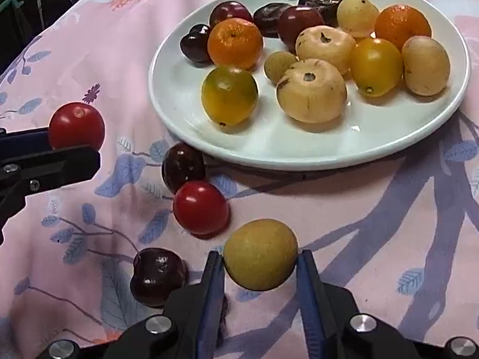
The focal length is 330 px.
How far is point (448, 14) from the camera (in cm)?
28.3
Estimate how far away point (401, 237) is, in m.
0.169
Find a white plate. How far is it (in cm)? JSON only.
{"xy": [370, 132], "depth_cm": 20.8}
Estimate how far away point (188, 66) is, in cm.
28.2
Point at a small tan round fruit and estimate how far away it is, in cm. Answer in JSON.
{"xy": [261, 249], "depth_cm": 11.4}
